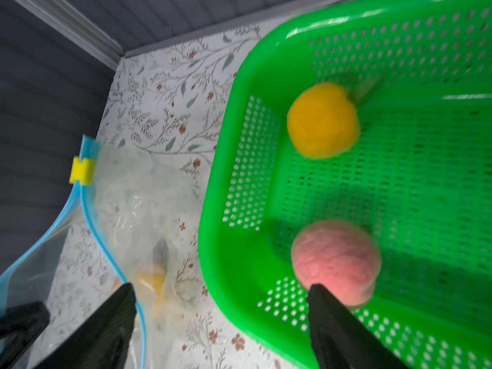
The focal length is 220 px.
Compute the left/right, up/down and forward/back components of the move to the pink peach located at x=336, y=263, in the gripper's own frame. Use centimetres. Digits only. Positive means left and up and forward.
[-8.6, -4.7, 5.9]
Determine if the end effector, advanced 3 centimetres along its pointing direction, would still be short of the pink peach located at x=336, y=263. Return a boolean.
True
